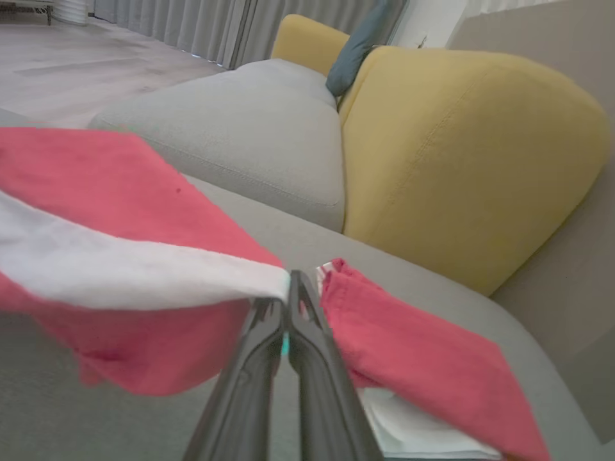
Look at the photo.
Prompt: how far away is the spot at (x=56, y=161) from the garment at (x=65, y=211)
A: 10 centimeters
B: 5 centimeters
C: 3 centimeters
Response: B: 5 centimeters

Prompt: How far does the spot at (x=56, y=161) lie from the point of view of this shot?
A: 17 centimeters
B: 10 centimeters
Response: A: 17 centimeters

Prompt: How far are the spot at (x=598, y=303) and the spot at (x=480, y=25) from each other?
A: 128 centimeters
B: 83 centimeters
Response: A: 128 centimeters

